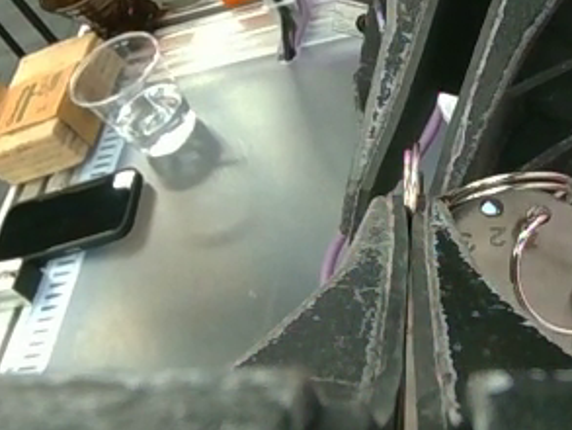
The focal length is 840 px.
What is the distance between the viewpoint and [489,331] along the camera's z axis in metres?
0.089

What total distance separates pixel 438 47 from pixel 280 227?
0.534m

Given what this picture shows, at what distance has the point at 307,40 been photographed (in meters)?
0.836

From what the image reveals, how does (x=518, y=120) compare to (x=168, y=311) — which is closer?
(x=518, y=120)

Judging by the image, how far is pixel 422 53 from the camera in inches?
6.62

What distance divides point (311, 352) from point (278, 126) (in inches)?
27.67

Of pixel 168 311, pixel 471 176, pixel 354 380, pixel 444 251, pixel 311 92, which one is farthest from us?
pixel 311 92

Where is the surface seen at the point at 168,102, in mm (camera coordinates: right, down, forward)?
(-107, -107, 816)

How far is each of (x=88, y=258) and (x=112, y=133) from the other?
14.8 cm

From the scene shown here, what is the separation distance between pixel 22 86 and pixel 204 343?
1.226 feet

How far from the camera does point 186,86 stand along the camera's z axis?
34.50 inches

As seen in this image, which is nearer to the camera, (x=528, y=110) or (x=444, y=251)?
(x=444, y=251)

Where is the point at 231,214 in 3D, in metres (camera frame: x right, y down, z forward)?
(-0.044, -0.002, 0.742)

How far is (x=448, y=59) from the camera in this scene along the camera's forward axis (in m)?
0.179

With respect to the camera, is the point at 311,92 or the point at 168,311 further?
the point at 311,92

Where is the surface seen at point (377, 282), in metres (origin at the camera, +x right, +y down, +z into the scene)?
(0.012, 0.008, 0.106)

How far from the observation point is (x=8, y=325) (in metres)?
0.781

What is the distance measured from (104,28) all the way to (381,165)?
0.845 metres

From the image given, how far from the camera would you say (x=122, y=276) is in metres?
0.758

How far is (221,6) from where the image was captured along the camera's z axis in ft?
3.073

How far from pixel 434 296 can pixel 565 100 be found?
10.4cm

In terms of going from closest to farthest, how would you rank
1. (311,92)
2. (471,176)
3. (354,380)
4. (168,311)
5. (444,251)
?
(354,380) → (444,251) → (471,176) → (168,311) → (311,92)

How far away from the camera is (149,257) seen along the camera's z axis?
2.479ft
